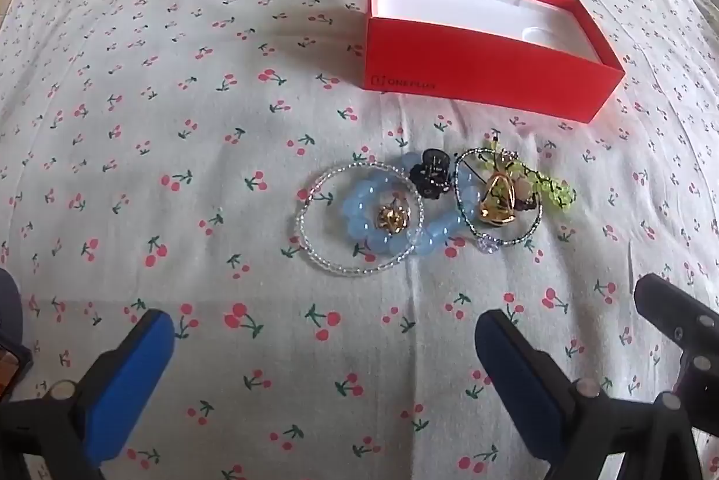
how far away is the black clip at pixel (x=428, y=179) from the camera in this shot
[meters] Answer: Roughly 0.177 meters
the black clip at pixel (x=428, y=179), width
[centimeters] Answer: Roughly 2.0 centimeters
